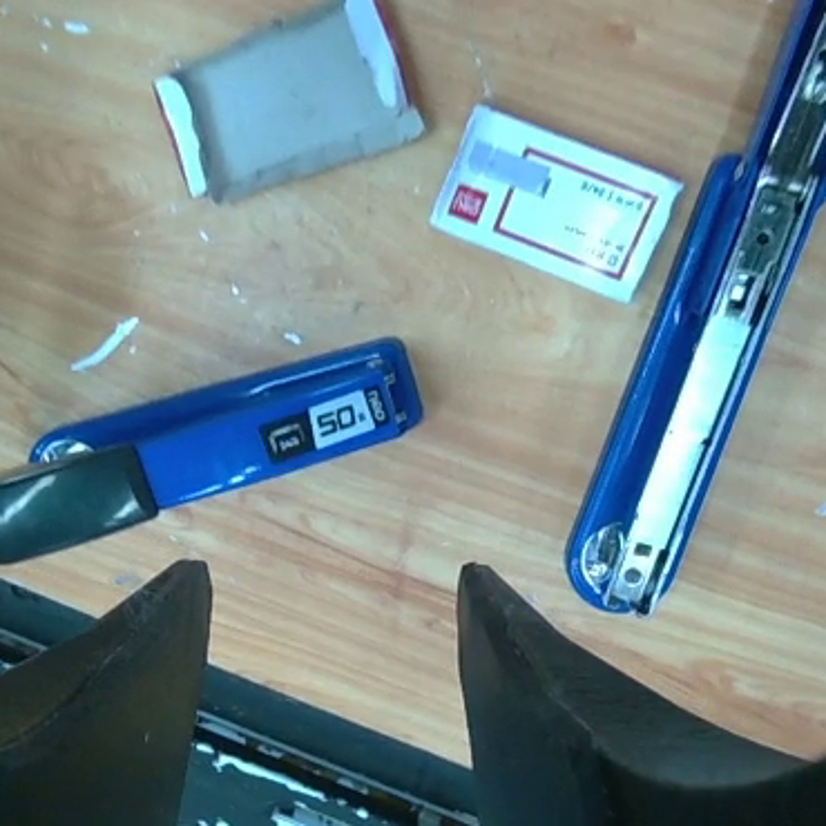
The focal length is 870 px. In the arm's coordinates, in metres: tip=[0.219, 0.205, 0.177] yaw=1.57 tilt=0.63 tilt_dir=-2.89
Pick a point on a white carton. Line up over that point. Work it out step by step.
White carton: pixel (536, 197)
Where the gripper would land: (433, 410)
Error right in the picture ≈ 0.032 m
Error up in the picture ≈ 0.071 m
Picture right, in the arm's axes = (cos(yaw), sin(yaw)) = (cos(1.57), sin(1.57)) = (0.001, 1.000)
Picture up, in the arm's axes = (-sin(yaw), cos(yaw)) = (-1.000, 0.001)
Move = error right × picture right + error up × picture up = 0.032 × (0.001, 1.000) + 0.071 × (-1.000, 0.001) = (-0.071, 0.032) m
New position = tip + move = (0.219, 0.205) + (-0.071, 0.032) = (0.148, 0.237) m
Distance to move = √((-0.071)² + 0.032²) = 0.078 m
Lined up to begin with (within 0.02 m)? 0.078 ≥ 0.02, so no
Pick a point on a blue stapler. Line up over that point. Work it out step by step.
Blue stapler: pixel (764, 193)
Where the gripper would land: (433, 410)
Error right in the picture ≈ 0.096 m
Error up in the picture ≈ 0.071 m
Picture right, in the arm's axes = (cos(yaw), sin(yaw)) = (cos(1.57), sin(1.57)) = (0.001, 1.000)
Picture up, in the arm's axes = (-sin(yaw), cos(yaw)) = (-1.000, 0.001)
Move = error right × picture right + error up × picture up = 0.096 × (0.001, 1.000) + 0.071 × (-1.000, 0.001) = (-0.071, 0.096) m
New position = tip + move = (0.219, 0.205) + (-0.071, 0.096) = (0.148, 0.301) m
Distance to move = √((-0.071)² + 0.096²) = 0.119 m
Lined up to begin with (within 0.02 m)? 0.119 ≥ 0.02, so no
